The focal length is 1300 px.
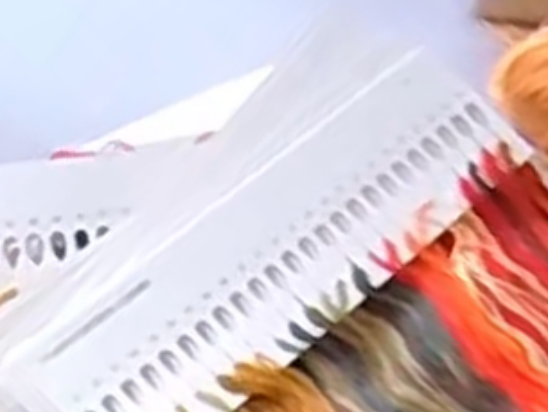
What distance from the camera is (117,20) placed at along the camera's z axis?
0.818m

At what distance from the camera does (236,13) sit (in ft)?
2.721

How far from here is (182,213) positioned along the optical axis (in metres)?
0.606

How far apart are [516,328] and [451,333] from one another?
0.100ft

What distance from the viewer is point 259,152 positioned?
63.2cm

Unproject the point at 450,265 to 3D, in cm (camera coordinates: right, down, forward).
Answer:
(8.2, 2.8, 61.9)

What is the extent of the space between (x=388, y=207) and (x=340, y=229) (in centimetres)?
2.9

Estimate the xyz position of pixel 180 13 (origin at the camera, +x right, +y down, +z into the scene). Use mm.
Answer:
(-60, -123, 828)

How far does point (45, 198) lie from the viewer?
1.993ft

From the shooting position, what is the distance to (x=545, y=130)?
0.741 metres

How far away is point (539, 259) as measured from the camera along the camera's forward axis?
25.02 inches

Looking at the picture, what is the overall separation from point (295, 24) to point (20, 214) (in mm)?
294

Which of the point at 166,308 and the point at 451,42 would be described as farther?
the point at 451,42

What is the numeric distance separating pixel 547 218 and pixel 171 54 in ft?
0.906

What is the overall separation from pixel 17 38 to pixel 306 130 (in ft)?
0.799

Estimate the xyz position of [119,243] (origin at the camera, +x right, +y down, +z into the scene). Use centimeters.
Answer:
(-7.2, 1.7, 59.9)

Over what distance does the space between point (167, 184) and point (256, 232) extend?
50mm

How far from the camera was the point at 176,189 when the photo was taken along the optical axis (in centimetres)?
61.6

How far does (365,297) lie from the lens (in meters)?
0.598
